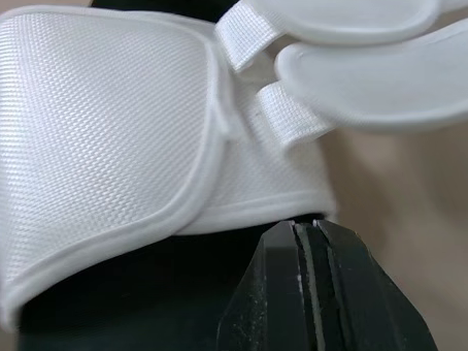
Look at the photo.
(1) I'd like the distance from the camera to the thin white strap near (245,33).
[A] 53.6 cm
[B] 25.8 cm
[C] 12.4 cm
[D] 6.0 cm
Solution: [C] 12.4 cm
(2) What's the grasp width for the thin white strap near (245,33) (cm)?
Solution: 1.6 cm
